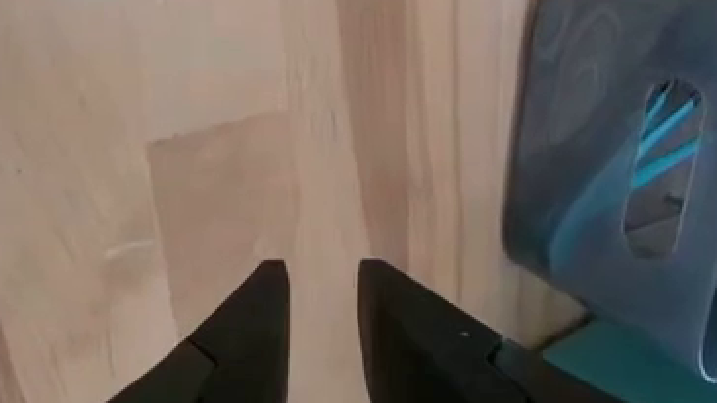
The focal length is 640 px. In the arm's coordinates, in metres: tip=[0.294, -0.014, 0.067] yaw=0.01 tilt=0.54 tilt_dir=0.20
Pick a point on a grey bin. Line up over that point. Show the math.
Grey bin: pixel (629, 190)
Where the gripper would land: (164, 175)
Error right in the image ≈ 0.140 m
Error up in the image ≈ -0.011 m
Image right, in the arm's axes = (cos(yaw), sin(yaw)) = (cos(0.01), sin(0.01)) = (1.000, 0.010)
Image up, in the arm's axes = (-sin(yaw), cos(yaw)) = (-0.010, 1.000)
Move = error right × image right + error up × image up = 0.140 × (1.000, 0.010) + (-0.011) × (-0.010, 1.000) = (0.140, -0.010) m
Target = tip + move = (0.294, -0.014) + (0.140, -0.010) = (0.434, -0.024) m
Length of the move = √(0.140² + (-0.010)²) = 0.140 m
Lined up to begin with (within 0.02 m)? 0.140 ≥ 0.02, so no
